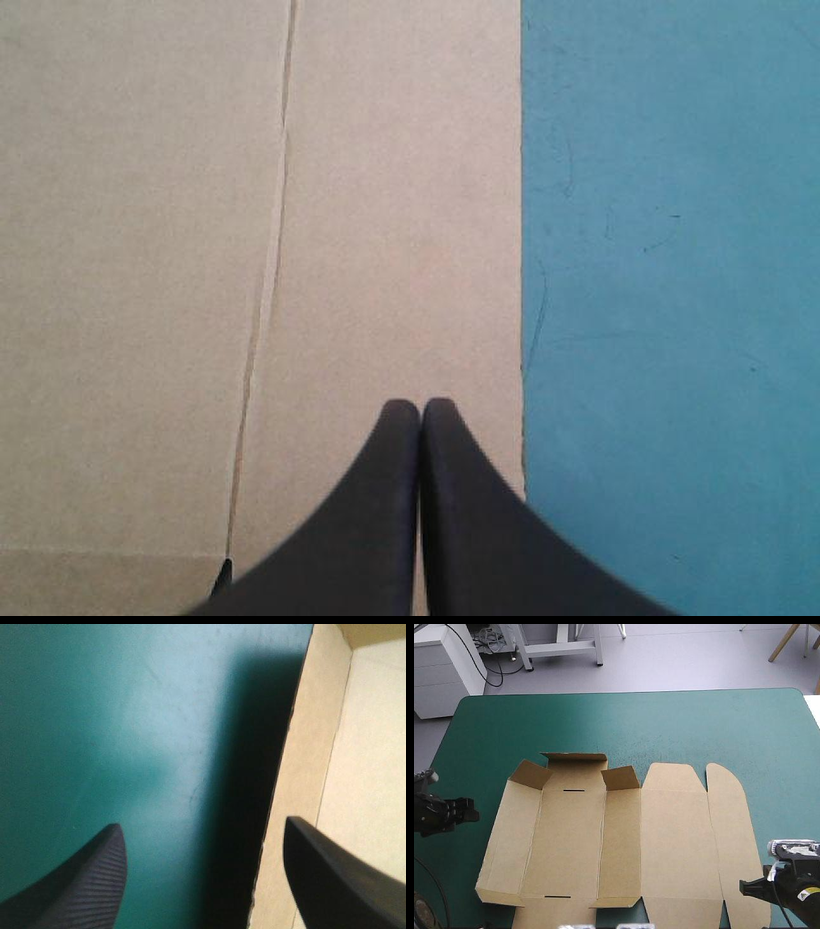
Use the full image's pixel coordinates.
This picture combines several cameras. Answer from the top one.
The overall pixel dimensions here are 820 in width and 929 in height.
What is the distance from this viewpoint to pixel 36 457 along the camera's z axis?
0.232 meters

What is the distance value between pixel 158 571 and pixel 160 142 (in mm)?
167

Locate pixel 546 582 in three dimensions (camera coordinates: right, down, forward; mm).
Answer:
(14, 31, 65)

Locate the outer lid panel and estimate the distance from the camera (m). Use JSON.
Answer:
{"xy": [384, 231], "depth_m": 0.257}

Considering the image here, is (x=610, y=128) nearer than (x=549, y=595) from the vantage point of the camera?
No

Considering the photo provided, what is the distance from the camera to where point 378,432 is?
102 mm

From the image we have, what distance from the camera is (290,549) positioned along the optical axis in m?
0.072

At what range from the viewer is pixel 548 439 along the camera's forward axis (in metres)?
0.232

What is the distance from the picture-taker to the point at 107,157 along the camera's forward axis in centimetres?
26.8

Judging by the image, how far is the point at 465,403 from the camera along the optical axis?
0.236m

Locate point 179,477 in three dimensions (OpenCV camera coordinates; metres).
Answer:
(-0.082, 0.072, 0.229)

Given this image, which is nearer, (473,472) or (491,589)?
(491,589)

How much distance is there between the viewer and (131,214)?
0.261 m

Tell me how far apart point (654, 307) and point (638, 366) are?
0.024 metres

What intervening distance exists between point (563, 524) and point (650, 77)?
187 millimetres

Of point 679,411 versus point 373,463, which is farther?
point 679,411

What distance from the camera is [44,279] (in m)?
0.252

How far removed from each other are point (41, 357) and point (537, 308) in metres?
0.190
